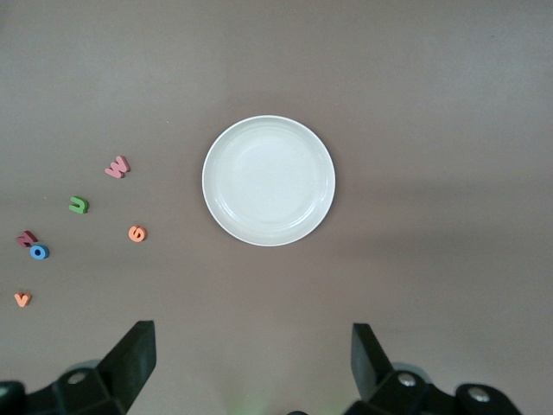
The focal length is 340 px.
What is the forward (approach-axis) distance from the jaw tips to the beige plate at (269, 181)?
14.3 in along the approach axis.

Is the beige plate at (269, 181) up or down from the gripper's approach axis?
Go up.

